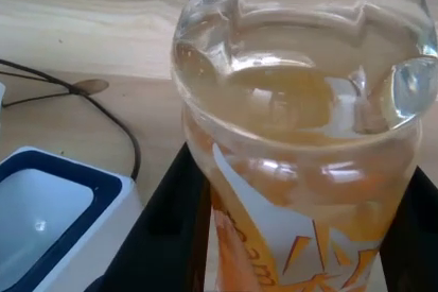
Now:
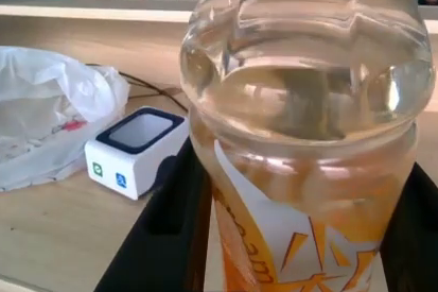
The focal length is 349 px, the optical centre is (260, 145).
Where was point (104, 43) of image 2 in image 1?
out of view
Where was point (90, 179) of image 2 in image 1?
out of view
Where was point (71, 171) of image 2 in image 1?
out of view
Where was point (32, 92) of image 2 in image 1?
out of view
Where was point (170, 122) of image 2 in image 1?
[89, 189]
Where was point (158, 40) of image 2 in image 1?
[57, 1]
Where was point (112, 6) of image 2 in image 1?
out of view
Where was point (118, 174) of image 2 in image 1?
out of view
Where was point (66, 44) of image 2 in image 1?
out of view
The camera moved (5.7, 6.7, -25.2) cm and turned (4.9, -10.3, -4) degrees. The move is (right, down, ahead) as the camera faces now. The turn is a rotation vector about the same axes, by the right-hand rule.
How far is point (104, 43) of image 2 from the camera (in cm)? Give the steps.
In image 1: out of view, so can't triangulate
Depth by eye ~ 77.9 cm
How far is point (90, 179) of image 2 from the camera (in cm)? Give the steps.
In image 1: out of view, so can't triangulate
Depth by eye ~ 46.0 cm
